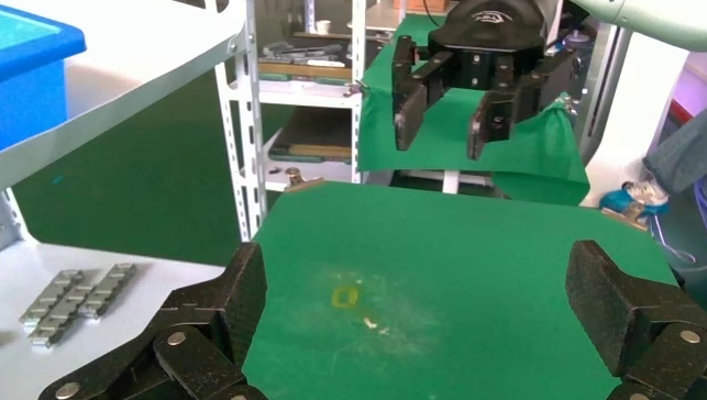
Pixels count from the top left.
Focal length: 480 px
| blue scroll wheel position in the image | No blue scroll wheel in this image |
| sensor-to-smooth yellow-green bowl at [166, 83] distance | Can't see any smooth yellow-green bowl |
